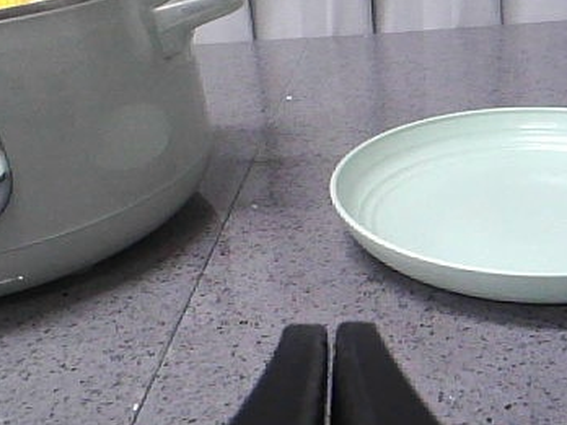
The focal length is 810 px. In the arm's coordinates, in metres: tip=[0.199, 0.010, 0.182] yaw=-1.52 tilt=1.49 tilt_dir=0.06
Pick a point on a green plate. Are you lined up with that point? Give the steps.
Green plate: pixel (545, 199)
Where the gripper would land, going straight down: below the picture
Error right in the picture: about 0.107 m
Error up in the picture: about 0.276 m
Picture right, in the arm's axes = (cos(yaw), sin(yaw)) = (cos(-1.52), sin(-1.52)) = (0.051, -0.999)
Picture up, in the arm's axes = (-sin(yaw), cos(yaw)) = (0.999, 0.051)
Move = error right * picture right + error up * picture up = 0.107 * (0.051, -0.999) + 0.276 * (0.999, 0.051) = (0.281, -0.093) m
Goal = tip + move = (0.199, 0.010) + (0.281, -0.093) = (0.480, -0.083) m
Length of the move = sqrt(0.281^2 + (-0.093)^2) = 0.296 m
Lined up (within 0.02 m)? 0.296 >= 0.02, so no
